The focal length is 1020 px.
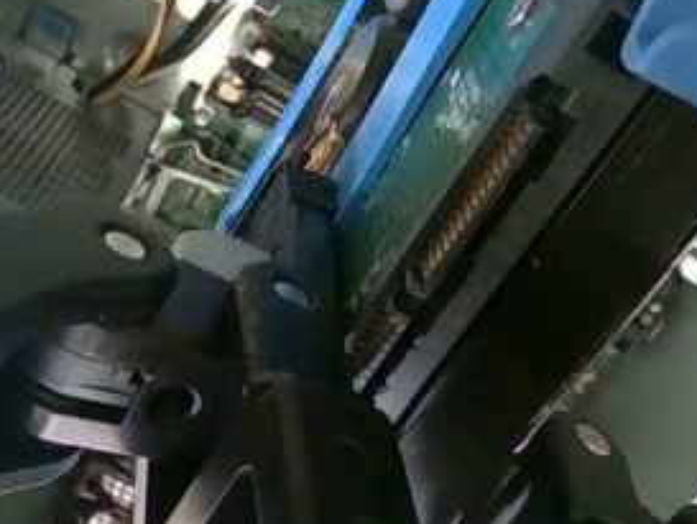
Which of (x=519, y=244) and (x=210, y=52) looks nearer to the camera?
(x=519, y=244)

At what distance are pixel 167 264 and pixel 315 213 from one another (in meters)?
0.040

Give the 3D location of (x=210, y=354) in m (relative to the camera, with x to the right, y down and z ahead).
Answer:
(-0.016, 0.010, 0.113)

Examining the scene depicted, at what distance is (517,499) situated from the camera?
0.123m

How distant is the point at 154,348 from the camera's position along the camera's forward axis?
10.9cm

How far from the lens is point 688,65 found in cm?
10.3

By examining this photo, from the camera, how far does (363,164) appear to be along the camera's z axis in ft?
0.489

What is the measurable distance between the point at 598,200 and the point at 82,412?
0.061 meters

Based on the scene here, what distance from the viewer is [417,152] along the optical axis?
137 millimetres

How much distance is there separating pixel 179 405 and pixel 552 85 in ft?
0.173

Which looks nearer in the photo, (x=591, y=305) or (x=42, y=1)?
(x=591, y=305)

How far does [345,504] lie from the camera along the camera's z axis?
0.266ft

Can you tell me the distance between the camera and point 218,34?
45.6 cm

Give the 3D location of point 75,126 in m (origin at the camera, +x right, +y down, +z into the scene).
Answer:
(-0.113, -0.056, 0.421)

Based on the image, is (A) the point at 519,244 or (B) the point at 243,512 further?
(A) the point at 519,244

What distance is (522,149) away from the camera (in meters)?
0.113

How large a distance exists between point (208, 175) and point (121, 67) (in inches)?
2.41

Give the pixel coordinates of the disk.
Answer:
(488,103)
